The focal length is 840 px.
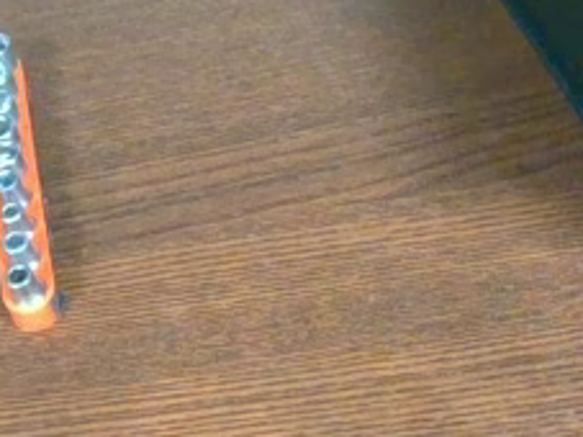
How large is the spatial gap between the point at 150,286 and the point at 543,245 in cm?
11.5

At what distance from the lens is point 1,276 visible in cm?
24.3

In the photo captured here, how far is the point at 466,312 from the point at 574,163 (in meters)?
0.066

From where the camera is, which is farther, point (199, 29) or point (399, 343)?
point (199, 29)

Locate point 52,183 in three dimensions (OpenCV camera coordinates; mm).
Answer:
(-82, -12, 278)

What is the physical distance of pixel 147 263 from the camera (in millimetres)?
257

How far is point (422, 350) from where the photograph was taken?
0.236 m

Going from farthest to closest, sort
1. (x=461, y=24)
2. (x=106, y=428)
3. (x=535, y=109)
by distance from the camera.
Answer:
(x=461, y=24) > (x=535, y=109) > (x=106, y=428)

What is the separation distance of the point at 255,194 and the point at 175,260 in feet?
0.117

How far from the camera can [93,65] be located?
315mm

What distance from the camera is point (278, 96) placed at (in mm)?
300

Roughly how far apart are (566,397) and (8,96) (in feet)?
0.639

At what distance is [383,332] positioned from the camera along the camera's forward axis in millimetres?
240

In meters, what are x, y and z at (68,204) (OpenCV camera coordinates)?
(-0.075, -0.005, 0.272)

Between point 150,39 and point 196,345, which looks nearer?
point 196,345

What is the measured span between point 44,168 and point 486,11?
0.170m

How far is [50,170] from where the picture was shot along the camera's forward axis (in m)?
0.281

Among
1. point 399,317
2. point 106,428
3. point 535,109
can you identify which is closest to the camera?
point 106,428

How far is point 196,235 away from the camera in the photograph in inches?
10.35

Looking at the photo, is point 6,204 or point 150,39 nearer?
point 6,204

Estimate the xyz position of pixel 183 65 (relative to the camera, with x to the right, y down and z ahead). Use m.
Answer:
(-0.041, -0.057, 0.313)

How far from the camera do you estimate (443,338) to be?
0.782ft

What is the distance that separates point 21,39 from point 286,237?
14.8 cm
